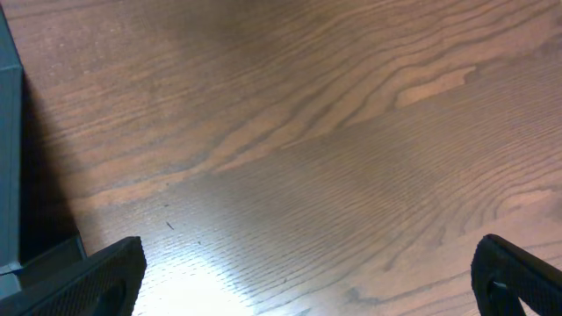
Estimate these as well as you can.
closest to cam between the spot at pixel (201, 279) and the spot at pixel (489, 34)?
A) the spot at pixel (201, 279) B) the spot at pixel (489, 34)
A

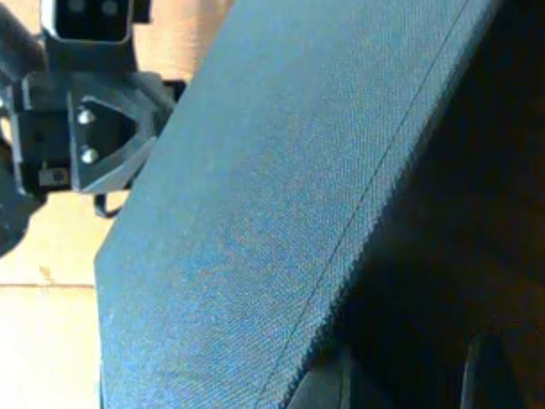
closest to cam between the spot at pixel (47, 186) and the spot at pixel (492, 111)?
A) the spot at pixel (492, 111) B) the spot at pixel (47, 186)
A

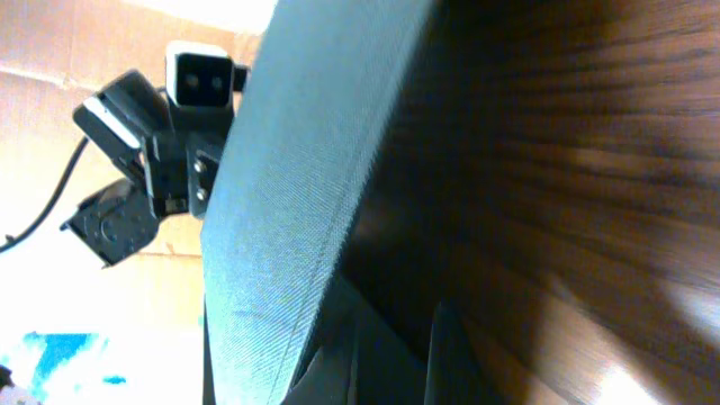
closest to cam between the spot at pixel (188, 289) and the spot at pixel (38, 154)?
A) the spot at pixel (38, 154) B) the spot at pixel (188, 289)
A

